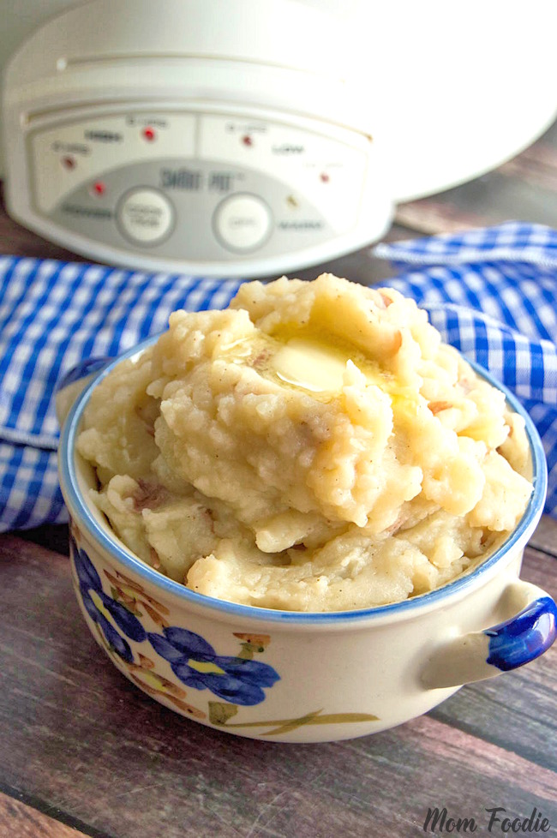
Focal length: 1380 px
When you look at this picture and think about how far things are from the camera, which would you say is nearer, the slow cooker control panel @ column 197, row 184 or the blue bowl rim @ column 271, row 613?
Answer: the blue bowl rim
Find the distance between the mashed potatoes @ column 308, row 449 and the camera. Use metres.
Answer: 0.356 m
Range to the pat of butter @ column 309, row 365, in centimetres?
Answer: 38.1 cm
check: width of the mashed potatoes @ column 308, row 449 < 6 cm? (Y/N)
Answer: N
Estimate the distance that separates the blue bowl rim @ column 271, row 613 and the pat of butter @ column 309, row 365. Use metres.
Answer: 0.077 m
